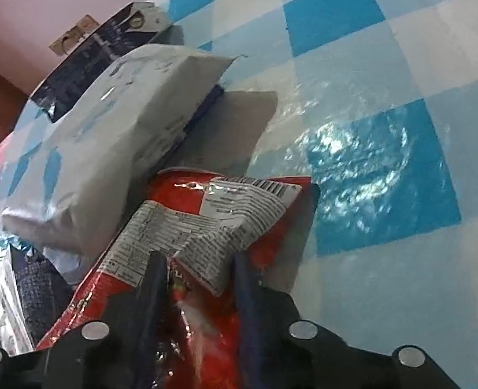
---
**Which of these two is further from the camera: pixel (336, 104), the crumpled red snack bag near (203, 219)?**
pixel (336, 104)

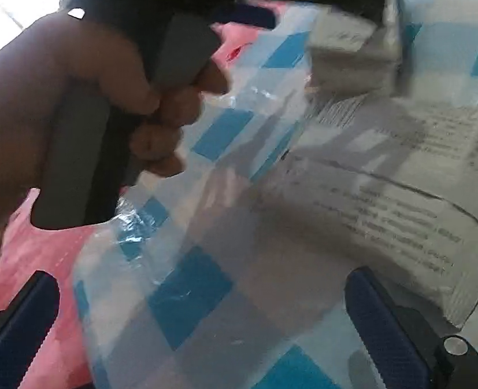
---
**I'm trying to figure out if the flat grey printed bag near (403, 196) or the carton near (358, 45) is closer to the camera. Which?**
flat grey printed bag

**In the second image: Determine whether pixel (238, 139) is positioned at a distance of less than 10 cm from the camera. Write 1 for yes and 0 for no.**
0

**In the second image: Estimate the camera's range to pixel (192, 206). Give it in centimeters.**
27.5

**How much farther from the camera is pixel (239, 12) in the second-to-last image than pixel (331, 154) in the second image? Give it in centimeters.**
7.3

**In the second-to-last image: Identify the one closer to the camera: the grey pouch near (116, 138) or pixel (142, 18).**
grey pouch near (116, 138)

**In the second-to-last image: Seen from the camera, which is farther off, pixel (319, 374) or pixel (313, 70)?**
pixel (313, 70)

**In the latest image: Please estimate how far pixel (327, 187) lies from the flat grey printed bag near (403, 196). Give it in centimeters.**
4.0

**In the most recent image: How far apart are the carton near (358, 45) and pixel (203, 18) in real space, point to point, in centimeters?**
8.5

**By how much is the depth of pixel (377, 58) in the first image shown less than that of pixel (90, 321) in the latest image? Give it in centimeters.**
10.1

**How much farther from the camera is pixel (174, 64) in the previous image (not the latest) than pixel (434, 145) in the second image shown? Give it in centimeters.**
3.4

